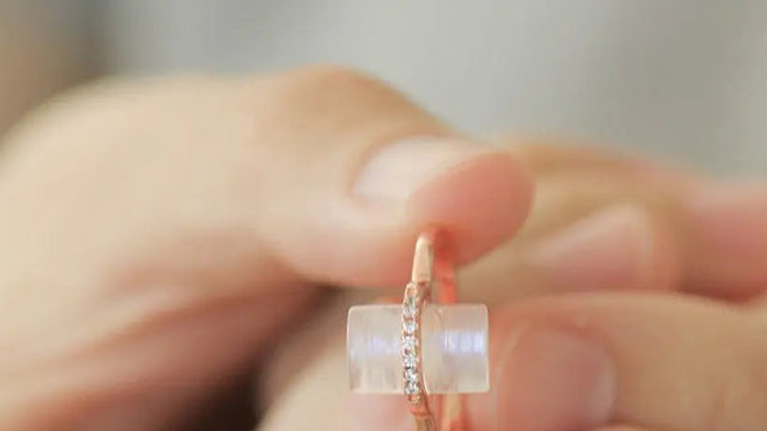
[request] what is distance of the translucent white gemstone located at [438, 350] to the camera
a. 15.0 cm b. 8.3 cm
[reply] a
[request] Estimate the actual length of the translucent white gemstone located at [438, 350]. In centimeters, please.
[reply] 1.2 cm.
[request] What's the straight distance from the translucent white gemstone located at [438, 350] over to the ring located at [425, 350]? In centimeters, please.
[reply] 0.2 cm.
